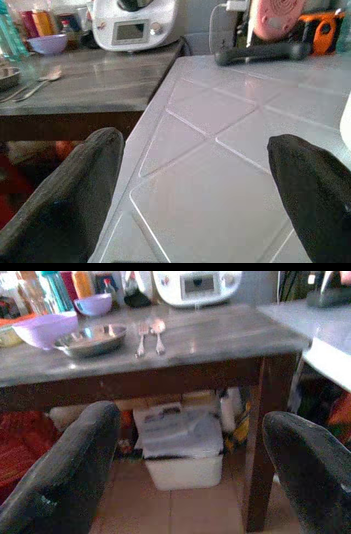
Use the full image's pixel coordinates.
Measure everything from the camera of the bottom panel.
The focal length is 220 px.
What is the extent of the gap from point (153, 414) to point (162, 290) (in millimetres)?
527

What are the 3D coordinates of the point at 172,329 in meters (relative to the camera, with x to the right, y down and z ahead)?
(-0.015, -0.182, 0.552)

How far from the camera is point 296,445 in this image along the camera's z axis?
78 mm

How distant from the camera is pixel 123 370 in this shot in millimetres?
398

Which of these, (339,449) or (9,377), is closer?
(339,449)

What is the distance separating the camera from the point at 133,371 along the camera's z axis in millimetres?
407

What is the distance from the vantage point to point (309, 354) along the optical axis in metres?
0.388

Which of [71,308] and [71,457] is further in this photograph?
[71,308]

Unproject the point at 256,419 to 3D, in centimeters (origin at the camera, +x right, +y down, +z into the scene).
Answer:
(17.7, 3.9, 50.4)

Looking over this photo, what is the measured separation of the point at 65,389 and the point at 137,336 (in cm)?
20.6

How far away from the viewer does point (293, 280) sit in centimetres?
78.7

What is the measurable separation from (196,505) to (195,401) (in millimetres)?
448

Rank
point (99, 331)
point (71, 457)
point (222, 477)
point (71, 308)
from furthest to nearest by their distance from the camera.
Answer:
point (222, 477) > point (71, 308) > point (99, 331) > point (71, 457)

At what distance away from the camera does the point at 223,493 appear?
0.943 m

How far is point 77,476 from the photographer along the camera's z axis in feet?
0.202

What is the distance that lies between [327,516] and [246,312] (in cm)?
61.7

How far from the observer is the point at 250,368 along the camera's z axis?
0.421m

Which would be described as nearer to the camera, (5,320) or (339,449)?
(339,449)

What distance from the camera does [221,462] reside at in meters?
0.893

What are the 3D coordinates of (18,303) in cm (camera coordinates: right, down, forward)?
(-64.4, -40.4, 89.9)

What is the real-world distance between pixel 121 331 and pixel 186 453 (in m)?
0.524

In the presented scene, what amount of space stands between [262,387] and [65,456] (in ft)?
1.422

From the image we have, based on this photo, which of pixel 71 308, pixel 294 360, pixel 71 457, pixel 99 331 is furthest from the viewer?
pixel 71 308
